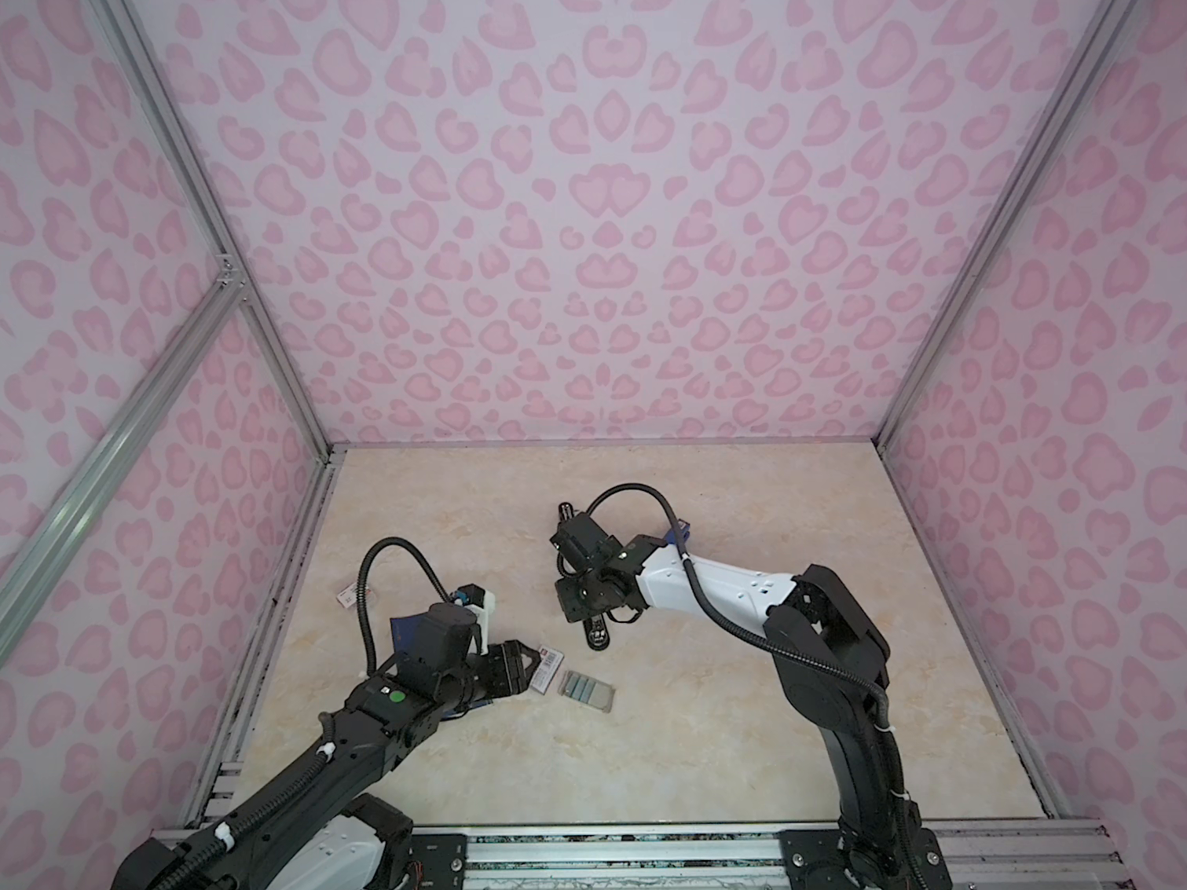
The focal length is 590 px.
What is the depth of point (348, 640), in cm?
95.5
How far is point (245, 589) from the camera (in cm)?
99.6
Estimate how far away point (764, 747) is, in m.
0.851
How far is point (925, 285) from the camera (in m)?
1.007
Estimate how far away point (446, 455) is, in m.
1.215
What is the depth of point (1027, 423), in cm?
90.1
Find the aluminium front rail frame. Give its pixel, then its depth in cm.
(597, 867), 75.8 cm
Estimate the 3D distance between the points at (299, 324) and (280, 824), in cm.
84.6
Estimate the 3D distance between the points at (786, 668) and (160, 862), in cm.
51.6
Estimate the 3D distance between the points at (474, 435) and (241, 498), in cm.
45.6
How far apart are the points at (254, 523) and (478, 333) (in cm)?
51.7
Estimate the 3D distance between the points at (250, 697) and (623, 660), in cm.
58.4
